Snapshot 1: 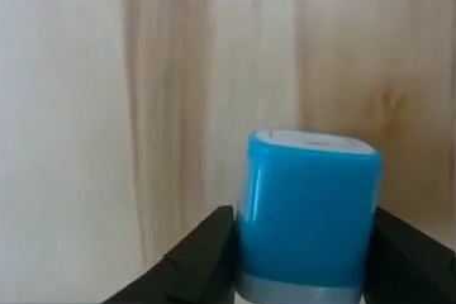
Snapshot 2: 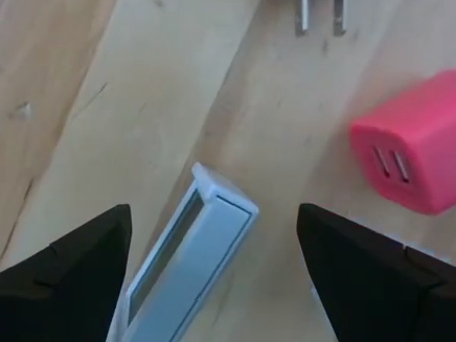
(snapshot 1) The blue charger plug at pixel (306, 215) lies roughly 32 mm from the fingertips.
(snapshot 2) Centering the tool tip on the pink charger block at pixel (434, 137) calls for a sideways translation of 59 mm to the right.
